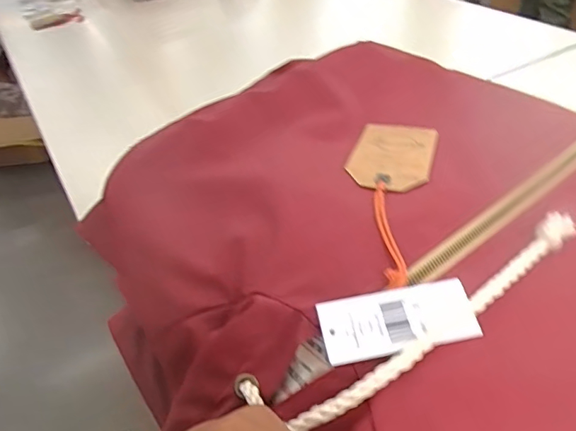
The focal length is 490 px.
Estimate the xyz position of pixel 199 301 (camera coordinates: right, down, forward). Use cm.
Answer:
(-5.8, 5.6, 31.6)

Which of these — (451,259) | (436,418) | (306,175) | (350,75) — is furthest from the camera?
(350,75)

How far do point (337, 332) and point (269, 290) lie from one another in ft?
0.17

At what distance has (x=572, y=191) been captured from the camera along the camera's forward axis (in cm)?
32.6

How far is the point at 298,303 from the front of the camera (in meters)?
0.28

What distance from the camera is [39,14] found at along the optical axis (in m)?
1.50

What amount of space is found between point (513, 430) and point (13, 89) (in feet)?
8.61

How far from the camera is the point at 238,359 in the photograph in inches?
11.09

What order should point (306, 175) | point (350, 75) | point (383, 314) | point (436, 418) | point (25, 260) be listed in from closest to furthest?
point (436, 418), point (383, 314), point (306, 175), point (350, 75), point (25, 260)

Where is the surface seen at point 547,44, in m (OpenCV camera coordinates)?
(0.765, -0.506, 1.432)

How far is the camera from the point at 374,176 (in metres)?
0.34

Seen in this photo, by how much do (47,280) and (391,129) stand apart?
2.08m

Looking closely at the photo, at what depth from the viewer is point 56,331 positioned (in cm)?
214.6

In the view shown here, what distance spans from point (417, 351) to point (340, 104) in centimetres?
24.5

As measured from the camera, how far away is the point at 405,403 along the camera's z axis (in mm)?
238

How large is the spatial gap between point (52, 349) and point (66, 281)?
316mm

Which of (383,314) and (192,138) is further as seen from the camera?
(192,138)

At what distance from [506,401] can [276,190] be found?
0.625 feet

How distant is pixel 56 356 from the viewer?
2154mm

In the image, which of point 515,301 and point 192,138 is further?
point 192,138

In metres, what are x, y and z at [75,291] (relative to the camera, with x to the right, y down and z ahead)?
(-0.924, 0.331, 2.112)

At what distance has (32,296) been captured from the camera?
2121mm

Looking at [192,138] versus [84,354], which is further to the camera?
[84,354]
